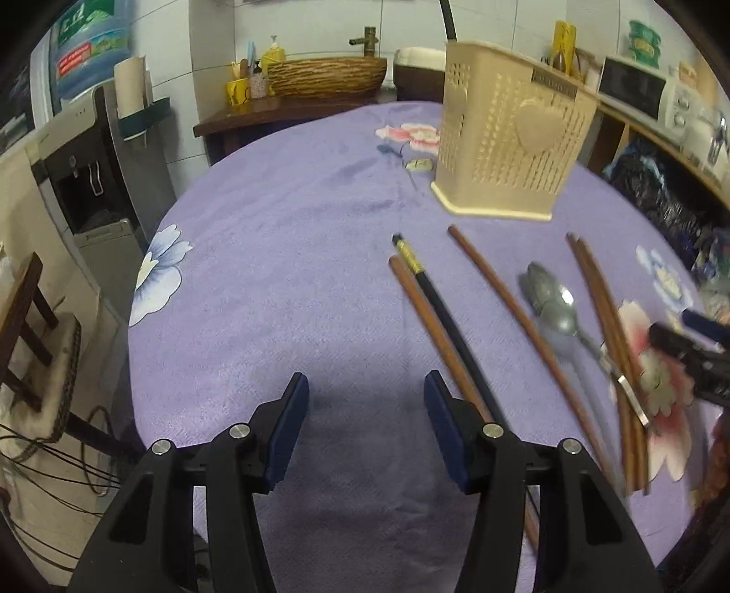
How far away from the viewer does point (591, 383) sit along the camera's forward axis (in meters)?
0.130

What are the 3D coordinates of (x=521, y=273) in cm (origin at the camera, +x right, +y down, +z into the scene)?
(11.7, -2.5, 18.8)

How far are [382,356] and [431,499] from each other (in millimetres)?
75

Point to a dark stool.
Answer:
(32, 346)

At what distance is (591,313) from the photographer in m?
0.167

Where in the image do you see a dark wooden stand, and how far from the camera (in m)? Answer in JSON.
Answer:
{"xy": [273, 114], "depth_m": 0.600}

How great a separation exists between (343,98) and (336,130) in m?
0.413

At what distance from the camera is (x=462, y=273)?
0.183 metres

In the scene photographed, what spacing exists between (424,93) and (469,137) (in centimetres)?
60.6

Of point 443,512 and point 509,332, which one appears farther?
point 509,332

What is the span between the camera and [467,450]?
0.225ft

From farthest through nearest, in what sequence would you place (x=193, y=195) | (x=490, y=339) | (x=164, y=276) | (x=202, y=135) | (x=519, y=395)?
(x=202, y=135)
(x=193, y=195)
(x=164, y=276)
(x=490, y=339)
(x=519, y=395)

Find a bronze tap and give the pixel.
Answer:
[368, 37]

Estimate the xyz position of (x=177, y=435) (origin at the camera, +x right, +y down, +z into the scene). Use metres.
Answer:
(-0.094, 0.064, 0.105)

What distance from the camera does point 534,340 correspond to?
0.148 m

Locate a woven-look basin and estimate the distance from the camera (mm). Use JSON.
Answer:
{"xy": [326, 77], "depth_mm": 564}

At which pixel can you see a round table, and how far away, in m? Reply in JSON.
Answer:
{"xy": [283, 255], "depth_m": 0.186}

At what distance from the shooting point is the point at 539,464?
6.1cm

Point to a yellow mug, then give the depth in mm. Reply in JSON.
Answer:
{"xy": [237, 91], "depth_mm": 706}

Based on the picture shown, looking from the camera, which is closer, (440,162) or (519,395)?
(519,395)

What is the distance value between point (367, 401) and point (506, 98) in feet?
0.735

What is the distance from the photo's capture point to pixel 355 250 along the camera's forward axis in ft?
0.629

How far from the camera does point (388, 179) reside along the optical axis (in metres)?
0.265
